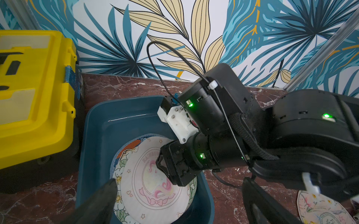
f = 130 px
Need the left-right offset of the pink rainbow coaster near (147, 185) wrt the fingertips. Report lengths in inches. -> left: 3 in
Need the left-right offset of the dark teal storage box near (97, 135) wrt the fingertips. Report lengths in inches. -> left: 9 in
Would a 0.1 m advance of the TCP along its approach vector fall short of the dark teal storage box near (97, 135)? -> yes
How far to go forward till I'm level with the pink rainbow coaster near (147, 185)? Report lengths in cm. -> roughly 13 cm
